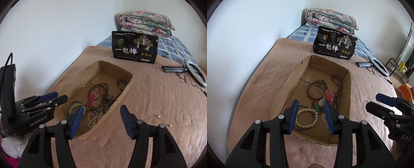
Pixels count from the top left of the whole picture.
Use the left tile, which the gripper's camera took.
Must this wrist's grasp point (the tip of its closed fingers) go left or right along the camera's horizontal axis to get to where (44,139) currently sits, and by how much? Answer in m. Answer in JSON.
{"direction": "left", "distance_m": 0.053}

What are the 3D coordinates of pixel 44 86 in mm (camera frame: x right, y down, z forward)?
(-311, 5, 345)

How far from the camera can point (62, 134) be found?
0.180 ft

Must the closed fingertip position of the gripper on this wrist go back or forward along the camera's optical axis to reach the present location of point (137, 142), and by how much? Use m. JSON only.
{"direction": "back", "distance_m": 0.083}

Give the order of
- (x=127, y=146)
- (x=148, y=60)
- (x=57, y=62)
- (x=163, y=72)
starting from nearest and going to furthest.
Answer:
(x=127, y=146) → (x=163, y=72) → (x=148, y=60) → (x=57, y=62)

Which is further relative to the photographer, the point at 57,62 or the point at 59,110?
the point at 57,62

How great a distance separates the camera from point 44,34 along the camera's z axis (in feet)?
0.82

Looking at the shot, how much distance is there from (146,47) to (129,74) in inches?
7.88

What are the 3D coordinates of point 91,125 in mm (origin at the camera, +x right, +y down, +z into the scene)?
(-32, 121, 219)

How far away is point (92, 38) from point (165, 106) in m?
0.65

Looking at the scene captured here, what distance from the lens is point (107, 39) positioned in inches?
26.66

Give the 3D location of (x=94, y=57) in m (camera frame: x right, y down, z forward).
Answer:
(-0.050, -0.175, 0.464)

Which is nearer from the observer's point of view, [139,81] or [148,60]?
[139,81]

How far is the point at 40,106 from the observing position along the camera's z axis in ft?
0.34

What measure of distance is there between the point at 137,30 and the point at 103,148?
1123mm

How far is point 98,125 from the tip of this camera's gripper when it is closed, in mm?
105

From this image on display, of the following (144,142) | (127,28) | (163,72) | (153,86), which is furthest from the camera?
(127,28)

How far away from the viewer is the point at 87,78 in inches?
12.85

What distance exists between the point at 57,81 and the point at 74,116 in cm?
37.3

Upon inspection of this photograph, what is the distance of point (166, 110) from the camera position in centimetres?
19.6

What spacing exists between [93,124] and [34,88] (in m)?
0.34

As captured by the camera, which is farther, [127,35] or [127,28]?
[127,28]

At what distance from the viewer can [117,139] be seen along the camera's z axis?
18.6 centimetres

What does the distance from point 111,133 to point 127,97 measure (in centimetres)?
13.1

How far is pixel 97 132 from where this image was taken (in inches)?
8.24

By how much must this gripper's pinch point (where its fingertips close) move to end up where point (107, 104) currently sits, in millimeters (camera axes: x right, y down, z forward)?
(18, 25, 126)

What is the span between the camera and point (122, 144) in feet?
0.56
